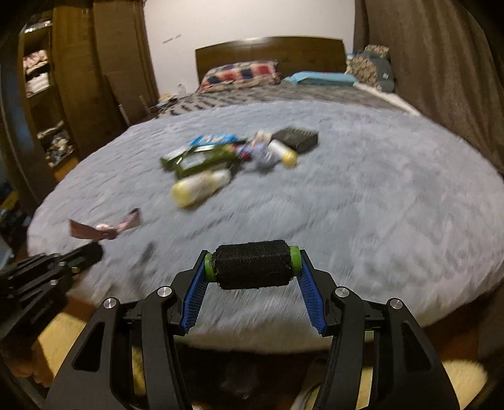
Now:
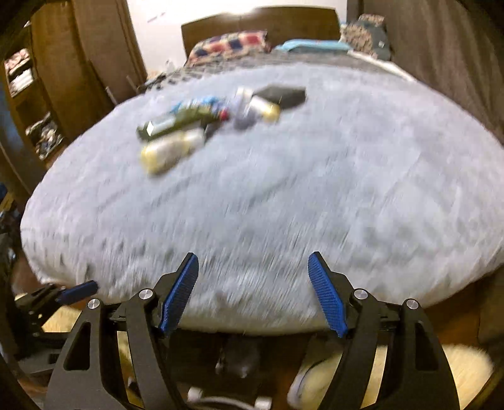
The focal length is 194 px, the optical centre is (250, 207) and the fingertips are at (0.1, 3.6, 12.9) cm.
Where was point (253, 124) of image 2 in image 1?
[273, 167]
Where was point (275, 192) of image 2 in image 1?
[297, 234]
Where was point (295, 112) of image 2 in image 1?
[310, 156]
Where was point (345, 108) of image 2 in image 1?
[353, 152]
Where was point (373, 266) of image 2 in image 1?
[373, 292]
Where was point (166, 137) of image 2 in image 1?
[197, 175]
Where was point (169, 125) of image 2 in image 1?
[200, 163]
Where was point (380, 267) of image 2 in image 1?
[378, 293]
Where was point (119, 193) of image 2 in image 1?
[148, 220]
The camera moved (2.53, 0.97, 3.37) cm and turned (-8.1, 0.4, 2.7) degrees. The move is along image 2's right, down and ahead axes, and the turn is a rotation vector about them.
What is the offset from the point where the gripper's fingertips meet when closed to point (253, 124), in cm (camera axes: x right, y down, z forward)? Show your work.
In image 1: (273, 167)
Lens distortion: small
Corrected for the turn = (273, 167) rotated by (8.1, -0.4, -2.7) degrees = (270, 136)
Parallax in x = 270 − 253 = 17 px
Pixels from centre = 270 − 250 = 20 px
Depth = (focal length × move right − pixels from centre × move ahead) ÷ parallax = (194 × 2.53 − 20 × 3.37) ÷ 17 = (490.82 − 67.4) ÷ 17 = 423.42 ÷ 17 = 24.9 cm
Right of the camera ≈ 0.4 cm
Down from the camera ≈ -11.3 cm
From the fingertips = (right, down, depth) − fingertips = (0.4, -11.3, 24.9) − (0.1, 3.6, 12.9) = (0.3, -14.9, 12.0) cm
Between the fingers? no
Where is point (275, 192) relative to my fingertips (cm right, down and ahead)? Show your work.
In image 1: (297, 234)
Lens distortion: small
Corrected for the turn = (297, 234) rotated by (8.1, -0.4, -2.7) degrees = (296, 204)
Parallax in x = 296 − 275 = 21 px
Pixels from centre = 296 − 250 = 46 px
Depth = (focal length × move right − pixels from centre × move ahead) ÷ parallax = (194 × 2.53 − 46 × 3.37) ÷ 21 = (490.82 − 155.02) ÷ 21 = 335.8 ÷ 21 = 16.0 cm
Right of the camera = (x − centre x) × depth ÷ focal length = (275 − 250) × 16.0 ÷ 194 = 2.1 cm
Down from the camera = (y − centre y) × depth ÷ focal length = (192 − 207) × 16.0 ÷ 194 = -1.2 cm
From the fingertips = (right, down, depth) − fingertips = (2.1, -1.2, 16.0) − (0.1, 3.6, 12.9) = (2.0, -4.8, 3.1) cm
Between the fingers? no
